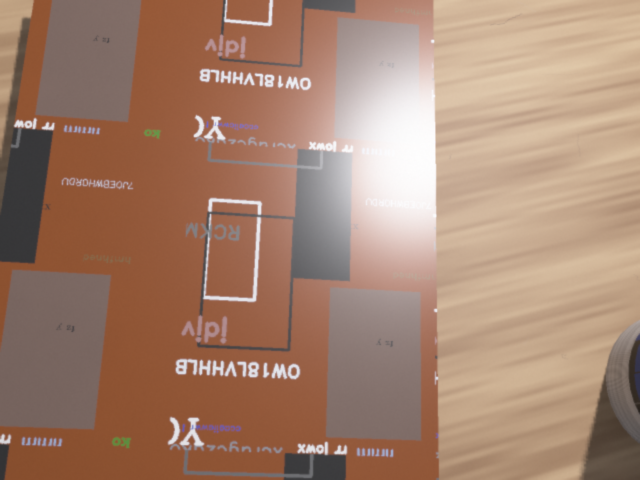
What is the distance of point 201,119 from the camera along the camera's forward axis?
23.2cm

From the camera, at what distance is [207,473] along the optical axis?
204mm

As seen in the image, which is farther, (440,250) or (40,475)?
(440,250)

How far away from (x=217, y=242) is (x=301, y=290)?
0.029 meters

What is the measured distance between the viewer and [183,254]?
0.220 meters

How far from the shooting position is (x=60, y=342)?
20.9cm

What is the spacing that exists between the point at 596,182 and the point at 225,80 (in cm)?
14.0

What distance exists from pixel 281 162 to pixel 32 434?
0.106 metres

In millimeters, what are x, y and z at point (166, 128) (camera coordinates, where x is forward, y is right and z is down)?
(230, -48, -35)

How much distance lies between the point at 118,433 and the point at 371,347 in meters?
0.076

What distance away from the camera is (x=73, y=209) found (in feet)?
0.720

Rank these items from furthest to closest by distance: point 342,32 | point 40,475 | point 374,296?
point 342,32
point 374,296
point 40,475

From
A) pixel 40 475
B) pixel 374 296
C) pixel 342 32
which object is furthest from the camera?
pixel 342 32

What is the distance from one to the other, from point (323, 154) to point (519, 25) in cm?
10.8

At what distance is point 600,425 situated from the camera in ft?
0.815

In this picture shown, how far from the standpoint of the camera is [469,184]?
0.266m

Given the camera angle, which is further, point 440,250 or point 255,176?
point 440,250

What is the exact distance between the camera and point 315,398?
213 millimetres

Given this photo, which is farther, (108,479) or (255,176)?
(255,176)

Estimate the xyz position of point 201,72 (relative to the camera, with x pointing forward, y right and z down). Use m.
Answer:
(0.236, -0.038, -0.053)

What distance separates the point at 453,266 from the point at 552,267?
0.118 feet

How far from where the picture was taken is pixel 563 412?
24.8 cm

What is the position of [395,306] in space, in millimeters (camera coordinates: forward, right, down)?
(223, 23, 20)
